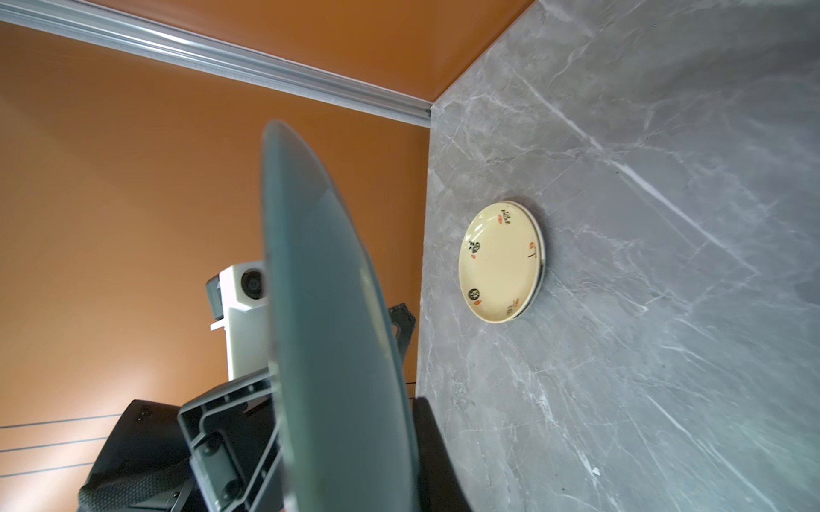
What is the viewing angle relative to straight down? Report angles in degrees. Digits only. 67
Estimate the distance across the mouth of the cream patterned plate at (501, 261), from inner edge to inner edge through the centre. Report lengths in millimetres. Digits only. 143
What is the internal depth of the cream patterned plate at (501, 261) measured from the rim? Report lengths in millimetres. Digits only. 17
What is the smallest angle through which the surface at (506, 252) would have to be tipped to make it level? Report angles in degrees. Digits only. 3
